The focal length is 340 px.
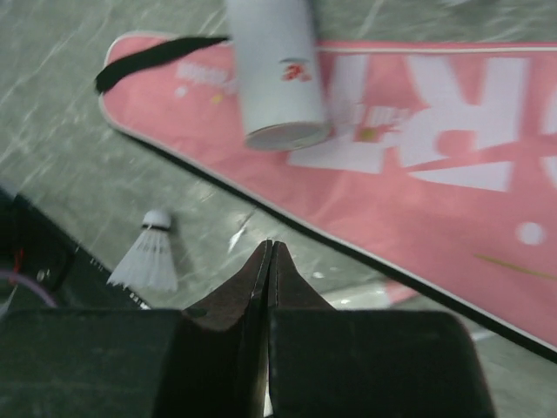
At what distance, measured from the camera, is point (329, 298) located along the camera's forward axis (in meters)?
0.29

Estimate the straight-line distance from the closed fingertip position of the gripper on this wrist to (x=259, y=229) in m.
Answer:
0.18

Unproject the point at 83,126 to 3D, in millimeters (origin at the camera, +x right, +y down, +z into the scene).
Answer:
(-232, -93, 390)

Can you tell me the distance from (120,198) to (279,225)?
0.18 m

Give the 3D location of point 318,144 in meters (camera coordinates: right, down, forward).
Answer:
(0.029, -0.054, 0.295)

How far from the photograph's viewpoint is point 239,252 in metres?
0.33

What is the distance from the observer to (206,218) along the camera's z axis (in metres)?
0.34

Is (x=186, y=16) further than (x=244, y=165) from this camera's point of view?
Yes

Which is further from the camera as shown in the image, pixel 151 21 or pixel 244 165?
pixel 151 21

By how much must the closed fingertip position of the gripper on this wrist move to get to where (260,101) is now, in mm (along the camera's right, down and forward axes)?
(-12, -94, 94)

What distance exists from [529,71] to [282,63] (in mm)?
178

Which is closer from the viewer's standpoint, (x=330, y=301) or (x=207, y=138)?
(x=330, y=301)

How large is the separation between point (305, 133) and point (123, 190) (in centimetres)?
22.6

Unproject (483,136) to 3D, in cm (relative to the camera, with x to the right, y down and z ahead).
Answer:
(14.4, -5.2, 24.6)

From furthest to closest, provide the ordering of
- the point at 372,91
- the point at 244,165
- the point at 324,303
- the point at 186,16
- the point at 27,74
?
the point at 27,74 > the point at 186,16 > the point at 244,165 > the point at 372,91 > the point at 324,303

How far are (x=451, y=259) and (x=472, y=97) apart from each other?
122 millimetres

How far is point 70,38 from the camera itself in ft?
1.30

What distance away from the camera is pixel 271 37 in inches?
9.69

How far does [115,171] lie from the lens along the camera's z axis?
0.38m

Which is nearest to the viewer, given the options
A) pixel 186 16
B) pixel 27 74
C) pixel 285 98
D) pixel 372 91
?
pixel 285 98

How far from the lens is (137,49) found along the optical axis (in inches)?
13.87

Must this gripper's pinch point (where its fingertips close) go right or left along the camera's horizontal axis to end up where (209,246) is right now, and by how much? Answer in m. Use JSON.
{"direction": "left", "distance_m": 0.070}

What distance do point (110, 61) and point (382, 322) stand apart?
0.42 metres

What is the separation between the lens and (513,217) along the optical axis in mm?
237

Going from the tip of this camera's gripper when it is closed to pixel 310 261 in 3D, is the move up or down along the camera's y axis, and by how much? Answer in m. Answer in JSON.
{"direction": "down", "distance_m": 0.031}

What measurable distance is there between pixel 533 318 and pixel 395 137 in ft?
0.53

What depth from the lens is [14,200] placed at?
1.366 feet
